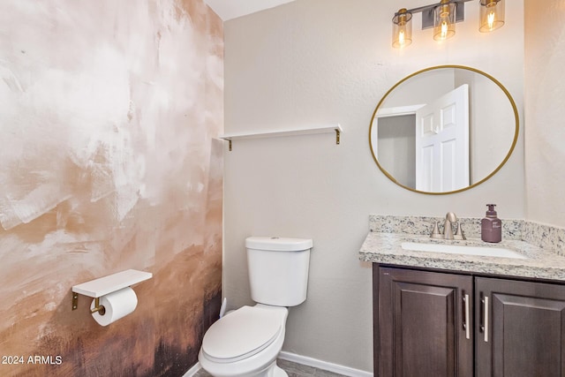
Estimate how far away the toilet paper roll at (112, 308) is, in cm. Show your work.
Opposite edges: (92, 317), (136, 295)
Physical span ~ 20.5 cm
Span in pixels = sqrt((136 - 92)**2 + (317 - 295)**2) = 49 px
Focal length ~ 260 px
Distance from the camera = focal length * physical span / span in pixels = 260 * 20.5 / 49 = 108.8 cm
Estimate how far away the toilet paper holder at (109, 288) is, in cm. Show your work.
Opposite edges: (71, 301), (152, 276)
Physical span ~ 35.4 cm
Span in pixels = sqrt((152 - 71)**2 + (301 - 276)**2) = 85 px
Distance from the camera = focal length * physical span / span in pixels = 260 * 35.4 / 85 = 108.3 cm
